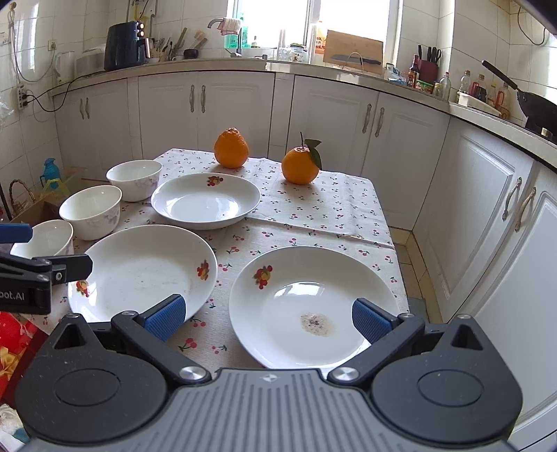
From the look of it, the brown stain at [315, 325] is 26.4 centimeters from the camera.
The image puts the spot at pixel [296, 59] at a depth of 123.6 centimeters.
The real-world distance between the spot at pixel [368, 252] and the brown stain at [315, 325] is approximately 17.6 centimeters.
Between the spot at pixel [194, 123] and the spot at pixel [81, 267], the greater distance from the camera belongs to the spot at pixel [194, 123].
